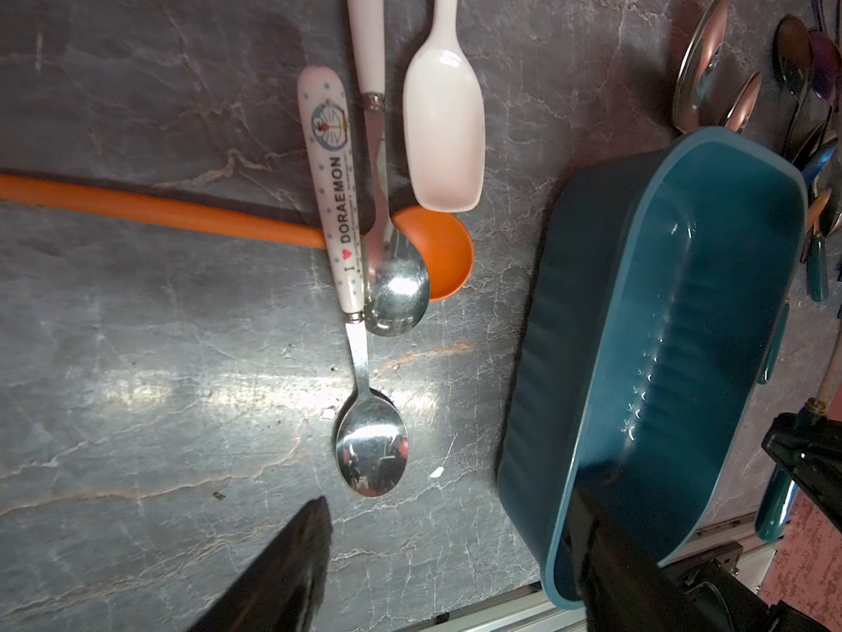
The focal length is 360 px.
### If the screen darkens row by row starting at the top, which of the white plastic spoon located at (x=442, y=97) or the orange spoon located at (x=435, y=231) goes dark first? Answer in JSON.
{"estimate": "the white plastic spoon"}

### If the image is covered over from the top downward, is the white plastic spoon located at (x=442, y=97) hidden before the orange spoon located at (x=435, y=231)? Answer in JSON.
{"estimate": "yes"}

